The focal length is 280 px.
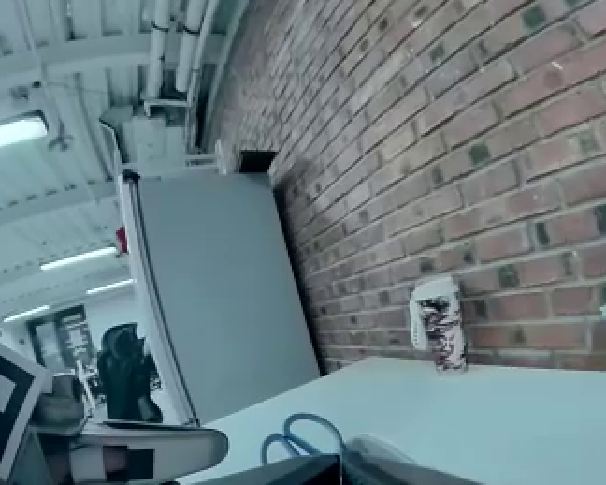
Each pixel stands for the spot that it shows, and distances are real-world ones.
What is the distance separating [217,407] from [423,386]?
683mm

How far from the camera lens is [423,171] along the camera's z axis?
22.97 inches

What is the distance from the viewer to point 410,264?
63.9 cm

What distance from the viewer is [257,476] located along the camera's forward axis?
2.81 inches

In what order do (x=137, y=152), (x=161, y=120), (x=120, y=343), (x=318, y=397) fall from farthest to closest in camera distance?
(x=137, y=152) → (x=161, y=120) → (x=120, y=343) → (x=318, y=397)

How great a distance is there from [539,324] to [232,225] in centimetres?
94.4

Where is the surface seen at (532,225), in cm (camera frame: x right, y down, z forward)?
(37.1, -4.8, 38.7)

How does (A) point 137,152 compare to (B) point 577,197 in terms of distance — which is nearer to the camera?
(B) point 577,197

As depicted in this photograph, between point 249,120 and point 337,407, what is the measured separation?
4.534 ft

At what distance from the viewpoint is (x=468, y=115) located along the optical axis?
1.557ft

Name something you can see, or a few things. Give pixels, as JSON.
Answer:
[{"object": "scissors", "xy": [296, 435]}]

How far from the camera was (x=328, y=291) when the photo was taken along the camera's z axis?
98.6cm

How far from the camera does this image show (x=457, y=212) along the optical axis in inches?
20.44

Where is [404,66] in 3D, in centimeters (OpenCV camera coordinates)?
(21.0, -40.2, 59.0)

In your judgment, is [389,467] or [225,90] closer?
[389,467]

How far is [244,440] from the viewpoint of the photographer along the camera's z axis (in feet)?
1.413

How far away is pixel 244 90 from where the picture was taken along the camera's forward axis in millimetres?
1480

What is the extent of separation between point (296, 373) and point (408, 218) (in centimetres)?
68.0
